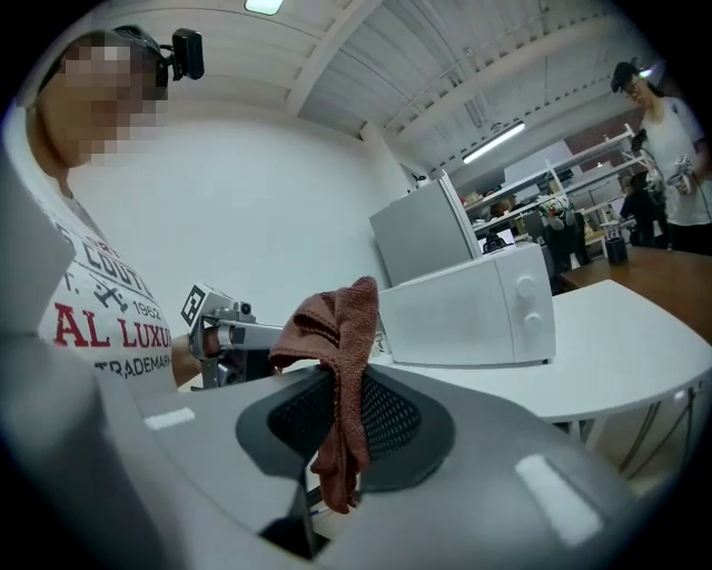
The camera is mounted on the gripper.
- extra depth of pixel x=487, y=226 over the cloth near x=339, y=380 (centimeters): 253
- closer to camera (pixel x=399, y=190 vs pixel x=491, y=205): pixel x=399, y=190
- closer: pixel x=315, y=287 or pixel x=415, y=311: pixel x=415, y=311
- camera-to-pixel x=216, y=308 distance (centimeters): 20
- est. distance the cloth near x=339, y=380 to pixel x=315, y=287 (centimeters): 82
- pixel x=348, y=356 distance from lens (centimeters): 9
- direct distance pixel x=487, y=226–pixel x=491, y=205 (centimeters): 43
